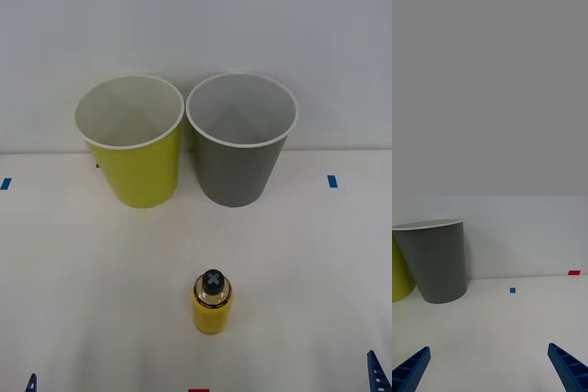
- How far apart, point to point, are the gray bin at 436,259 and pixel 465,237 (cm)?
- about 19.1 cm
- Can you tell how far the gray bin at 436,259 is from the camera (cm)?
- about 43.3 cm
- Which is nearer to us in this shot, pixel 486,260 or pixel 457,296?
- pixel 457,296
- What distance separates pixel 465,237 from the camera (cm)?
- about 57.9 cm
